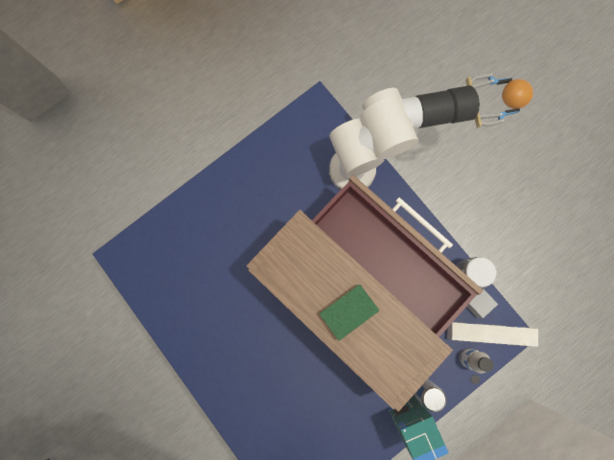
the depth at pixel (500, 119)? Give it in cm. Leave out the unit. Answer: 113.2
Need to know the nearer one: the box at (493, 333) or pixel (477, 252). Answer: box at (493, 333)
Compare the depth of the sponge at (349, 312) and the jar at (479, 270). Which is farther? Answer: jar
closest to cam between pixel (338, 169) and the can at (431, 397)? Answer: can at (431, 397)
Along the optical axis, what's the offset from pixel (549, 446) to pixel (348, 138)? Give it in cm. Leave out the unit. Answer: -38.4
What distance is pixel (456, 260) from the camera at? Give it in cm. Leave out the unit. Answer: 121.8
